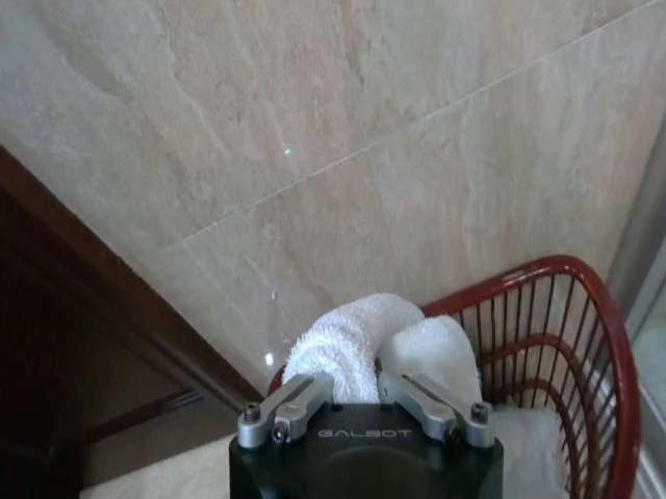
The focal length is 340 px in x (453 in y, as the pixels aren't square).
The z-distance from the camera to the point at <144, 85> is 268 millimetres.
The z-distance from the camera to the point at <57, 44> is 245 millimetres.
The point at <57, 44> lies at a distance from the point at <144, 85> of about 57 millimetres.
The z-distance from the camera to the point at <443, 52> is 278 millimetres.
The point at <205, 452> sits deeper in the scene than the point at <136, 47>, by 624 millimetres.
